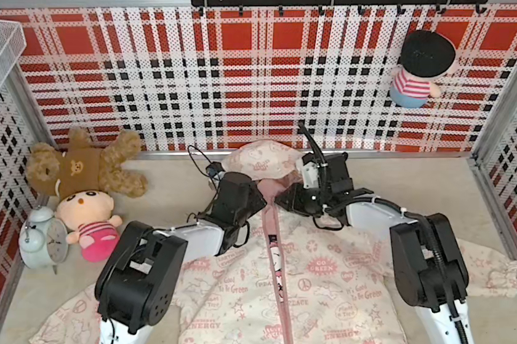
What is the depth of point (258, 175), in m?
1.148
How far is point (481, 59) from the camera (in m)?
1.057
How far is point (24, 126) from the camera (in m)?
1.141
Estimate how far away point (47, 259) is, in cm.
95.0
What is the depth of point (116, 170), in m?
1.125
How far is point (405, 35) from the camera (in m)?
1.013
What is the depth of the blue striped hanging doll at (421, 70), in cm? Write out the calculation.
Real size ≈ 16.7 cm
Edges: (408, 109), (434, 32)
Size in pixels = √((434 - 408)² + (109 - 32)²) = 81 px
Focal length ≈ 450 px
Distance from the camera = focal length × real size / size in pixels = 450 × 16.7 / 81 = 92.8 cm
